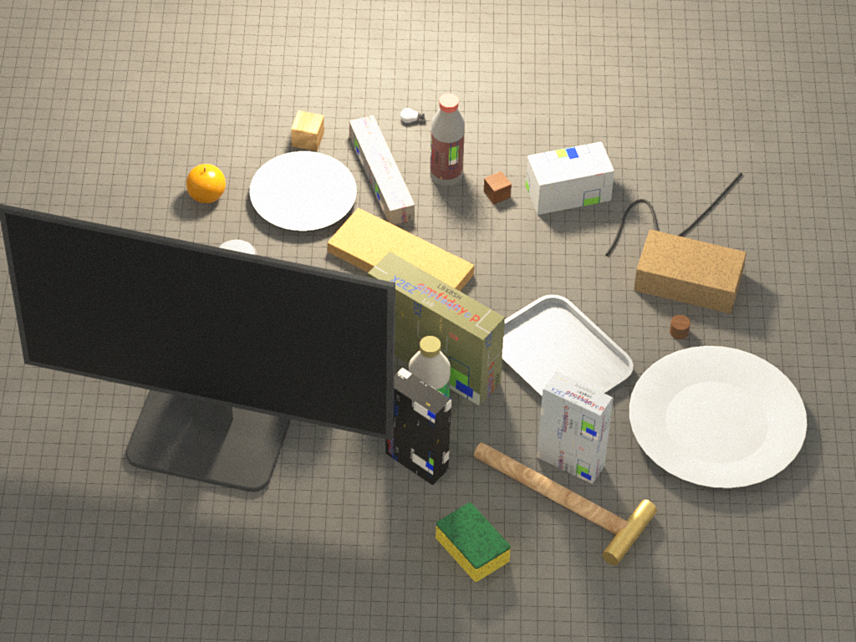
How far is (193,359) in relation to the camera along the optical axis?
3.593m

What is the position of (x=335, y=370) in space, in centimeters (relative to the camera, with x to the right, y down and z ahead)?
(-13.0, 7.0, 353.4)

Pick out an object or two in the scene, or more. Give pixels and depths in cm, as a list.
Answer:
- box [384,237]: 396.0 cm

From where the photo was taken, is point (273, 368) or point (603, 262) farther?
point (603, 262)

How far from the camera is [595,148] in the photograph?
4.025 metres

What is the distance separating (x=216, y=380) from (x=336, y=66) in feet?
2.669

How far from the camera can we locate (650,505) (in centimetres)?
364.1

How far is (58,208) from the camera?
4017 millimetres

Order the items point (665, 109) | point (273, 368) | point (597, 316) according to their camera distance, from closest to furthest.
1. point (273, 368)
2. point (597, 316)
3. point (665, 109)

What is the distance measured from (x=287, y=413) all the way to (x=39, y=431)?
0.387 meters

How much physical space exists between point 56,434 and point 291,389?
0.390 meters

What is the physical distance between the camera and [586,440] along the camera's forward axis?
11.897ft

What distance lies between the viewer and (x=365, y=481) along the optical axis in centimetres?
368.9

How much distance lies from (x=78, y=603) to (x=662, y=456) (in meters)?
0.879

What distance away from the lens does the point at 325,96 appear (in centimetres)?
418.6

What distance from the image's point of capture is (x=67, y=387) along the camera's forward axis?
149.16 inches

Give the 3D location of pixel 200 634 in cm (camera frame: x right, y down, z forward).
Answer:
(-31.9, 44.0, 351.7)

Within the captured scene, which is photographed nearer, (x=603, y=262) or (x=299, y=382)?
(x=299, y=382)
